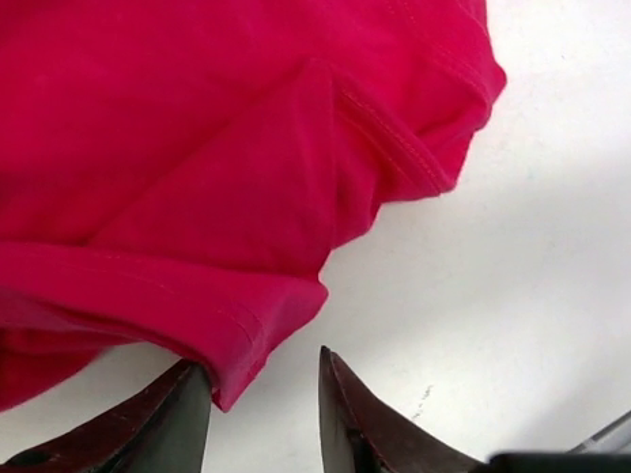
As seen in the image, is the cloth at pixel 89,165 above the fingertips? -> Yes
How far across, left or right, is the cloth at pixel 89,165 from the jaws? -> Left by 5.6 cm
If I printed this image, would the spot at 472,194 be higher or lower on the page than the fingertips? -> Higher
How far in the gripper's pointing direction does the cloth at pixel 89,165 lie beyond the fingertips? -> Around 5.8 cm
